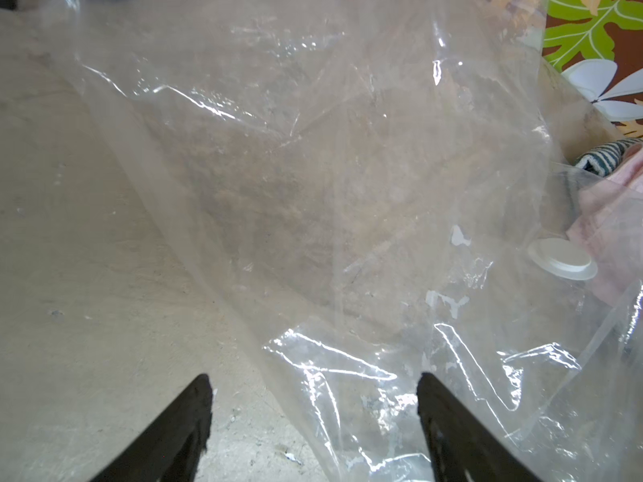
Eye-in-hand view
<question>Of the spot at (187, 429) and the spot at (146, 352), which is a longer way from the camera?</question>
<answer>The spot at (146, 352).</answer>
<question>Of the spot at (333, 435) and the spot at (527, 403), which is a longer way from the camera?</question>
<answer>The spot at (527, 403).</answer>
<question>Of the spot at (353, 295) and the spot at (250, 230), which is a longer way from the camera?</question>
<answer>The spot at (353, 295).</answer>
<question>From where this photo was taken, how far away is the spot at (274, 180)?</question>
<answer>20.2 cm.</answer>
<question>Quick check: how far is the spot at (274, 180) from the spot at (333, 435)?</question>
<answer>18.2 cm.</answer>
